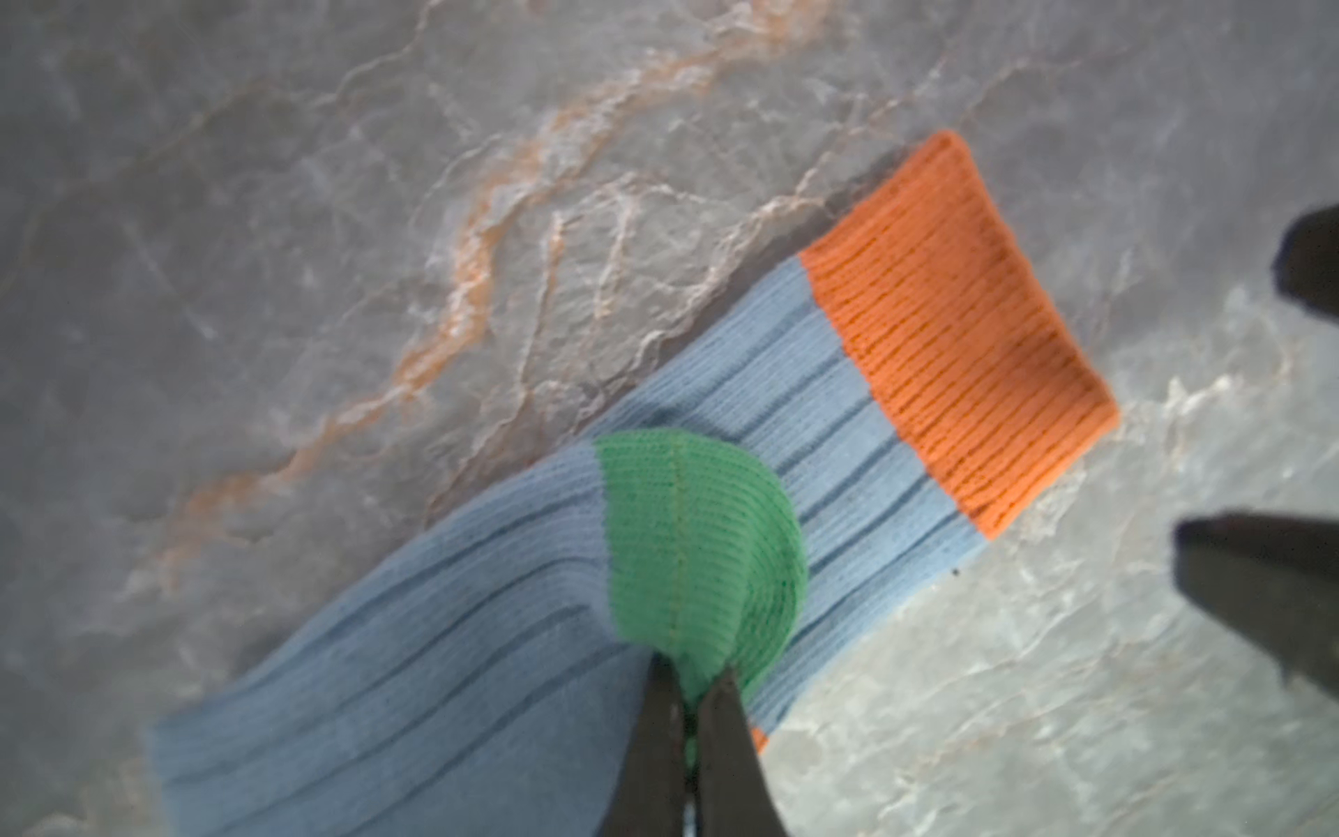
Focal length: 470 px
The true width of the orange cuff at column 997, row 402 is 4.3 cm.
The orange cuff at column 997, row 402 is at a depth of 10.2 cm.
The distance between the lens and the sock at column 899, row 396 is 10.0 cm.
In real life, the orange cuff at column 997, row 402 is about 7.1 cm long.
